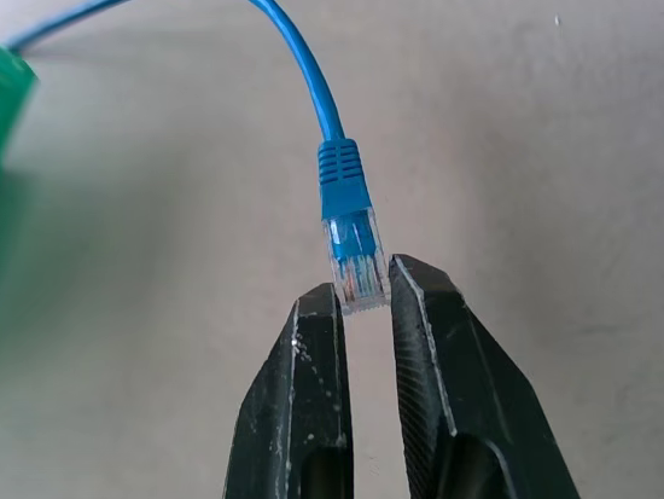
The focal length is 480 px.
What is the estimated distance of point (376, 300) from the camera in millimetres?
96

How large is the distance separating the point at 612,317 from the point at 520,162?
52mm

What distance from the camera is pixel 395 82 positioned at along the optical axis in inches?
6.65

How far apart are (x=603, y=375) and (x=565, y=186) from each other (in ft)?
0.180

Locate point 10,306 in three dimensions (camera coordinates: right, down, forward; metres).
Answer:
(-0.097, 0.017, 0.140)

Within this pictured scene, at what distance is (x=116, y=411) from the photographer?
0.388 ft

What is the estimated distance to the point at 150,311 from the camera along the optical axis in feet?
0.438

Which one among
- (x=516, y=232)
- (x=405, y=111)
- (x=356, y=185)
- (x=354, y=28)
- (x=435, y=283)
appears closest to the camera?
(x=435, y=283)

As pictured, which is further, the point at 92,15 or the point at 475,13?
the point at 92,15

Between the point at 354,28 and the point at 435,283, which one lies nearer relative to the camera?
the point at 435,283

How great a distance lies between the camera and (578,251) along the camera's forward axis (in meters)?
0.125

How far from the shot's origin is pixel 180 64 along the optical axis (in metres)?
0.191

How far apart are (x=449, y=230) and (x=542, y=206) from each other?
0.027 m

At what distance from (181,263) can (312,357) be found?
0.274 ft

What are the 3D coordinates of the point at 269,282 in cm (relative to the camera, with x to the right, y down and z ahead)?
(-1.7, 0.9, 13.3)

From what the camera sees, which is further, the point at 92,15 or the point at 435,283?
the point at 92,15

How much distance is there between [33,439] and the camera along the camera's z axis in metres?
0.117

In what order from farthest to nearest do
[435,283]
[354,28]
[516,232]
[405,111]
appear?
[354,28]
[405,111]
[516,232]
[435,283]

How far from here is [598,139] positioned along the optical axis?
0.471 ft

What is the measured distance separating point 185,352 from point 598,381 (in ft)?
0.329

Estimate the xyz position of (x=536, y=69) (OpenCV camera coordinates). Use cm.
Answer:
(6.9, -6.1, 16.3)

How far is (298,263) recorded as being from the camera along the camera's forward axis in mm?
135

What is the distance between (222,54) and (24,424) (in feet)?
0.481
